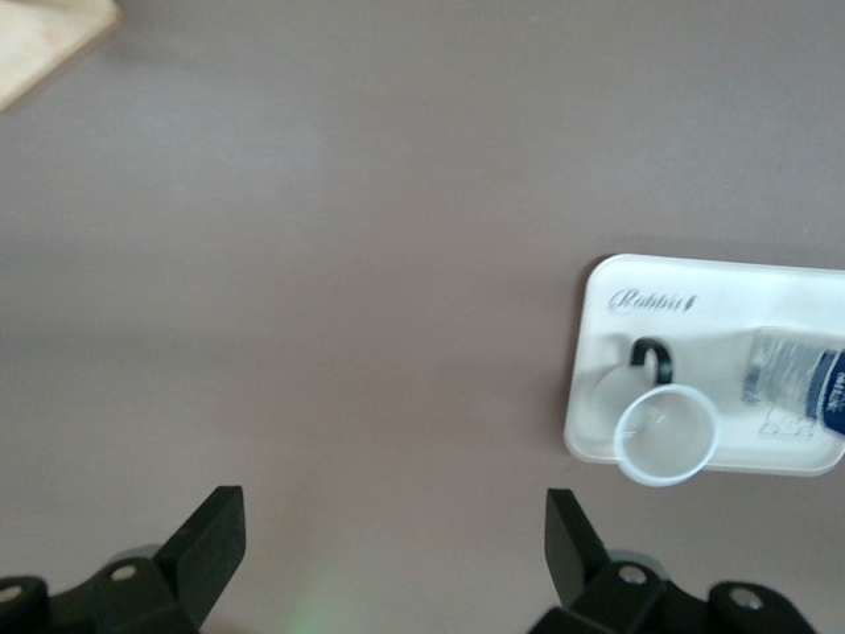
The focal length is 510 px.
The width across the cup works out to 4.7 inches.
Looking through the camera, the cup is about 20.8 inches away.
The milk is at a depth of 17.8 inches.
